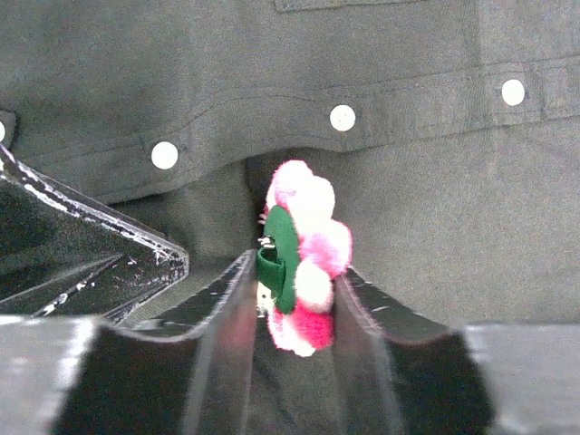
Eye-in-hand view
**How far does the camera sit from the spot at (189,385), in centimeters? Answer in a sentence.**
From the viewpoint of this photo, the spot at (189,385) is 5.6 centimetres away.

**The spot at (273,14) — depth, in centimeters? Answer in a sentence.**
The z-distance from the camera to the spot at (273,14) is 15.9 centimetres.

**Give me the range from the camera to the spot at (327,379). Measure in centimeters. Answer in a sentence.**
Seen from the camera, the spot at (327,379) lies at a depth of 17.4 centimetres.

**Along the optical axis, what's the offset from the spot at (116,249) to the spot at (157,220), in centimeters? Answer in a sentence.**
Taking the spot at (116,249) as the reference, the spot at (157,220) is farther away by 4.2 centimetres.

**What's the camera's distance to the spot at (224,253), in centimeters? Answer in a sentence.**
The camera sees the spot at (224,253) at a depth of 15.8 centimetres.

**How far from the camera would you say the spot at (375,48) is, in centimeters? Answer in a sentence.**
From the lens, the spot at (375,48) is about 16.4 centimetres away.

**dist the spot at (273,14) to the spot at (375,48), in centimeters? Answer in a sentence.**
Taking depth into account, the spot at (273,14) and the spot at (375,48) are 5.0 centimetres apart.

